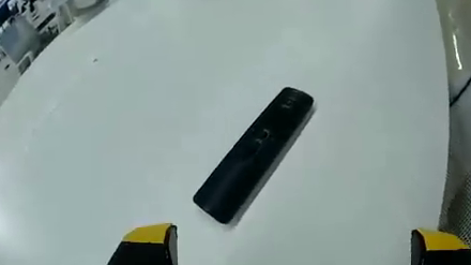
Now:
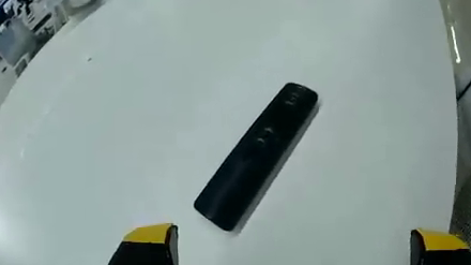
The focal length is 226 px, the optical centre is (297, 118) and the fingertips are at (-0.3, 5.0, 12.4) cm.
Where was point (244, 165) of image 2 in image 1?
[241, 164]
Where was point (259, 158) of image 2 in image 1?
[256, 157]
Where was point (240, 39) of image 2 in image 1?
[242, 44]
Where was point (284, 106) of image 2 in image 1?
[281, 109]
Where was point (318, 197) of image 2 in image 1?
[312, 196]
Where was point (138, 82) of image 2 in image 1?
[143, 84]
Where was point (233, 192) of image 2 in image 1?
[231, 188]
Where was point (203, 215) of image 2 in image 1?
[201, 207]
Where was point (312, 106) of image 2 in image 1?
[307, 109]
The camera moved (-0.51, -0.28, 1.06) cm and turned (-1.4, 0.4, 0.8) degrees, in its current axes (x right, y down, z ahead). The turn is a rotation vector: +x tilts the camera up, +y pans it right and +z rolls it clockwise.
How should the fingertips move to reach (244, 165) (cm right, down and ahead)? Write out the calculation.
Same point in image 1: (241, 164)
Lens distortion: small
Corrected for the turn = (241, 164) rotated by (1.4, -0.4, -0.8) degrees = (240, 159)
Parallax in y = 159 - 165 = -6 px, too small to triangulate
Estimated depth ≈ 17.3 cm
Right of the camera ≈ -4.2 cm
Down from the camera ≈ 3.7 cm
From the fingertips = (right, down, depth) - fingertips = (-4.2, 3.7, 17.3) - (-0.3, 5.0, 12.4) = (-3.9, -1.3, 4.9) cm
Would closing now pinch that exact spot? no
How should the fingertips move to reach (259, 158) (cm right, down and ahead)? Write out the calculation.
Same point in image 1: (256, 157)
Lens distortion: small
Corrected for the turn = (256, 157) rotated by (1.4, -0.4, -0.8) degrees = (255, 152)
Parallax in y = 152 - 158 = -6 px, too small to triangulate
Estimated depth ≈ 17.8 cm
Right of the camera = (x - centre x) × depth / focal length = (259 - 297) × 17.8 / 226 = -3.0 cm
Down from the camera = (y - centre y) × depth / focal length = (158 - 118) × 17.8 / 226 = 3.2 cm
From the fingertips = (right, down, depth) - fingertips = (-3.0, 3.2, 17.8) - (-0.3, 5.0, 12.4) = (-2.7, -1.8, 5.4) cm
Would closing now pinch that exact spot? no
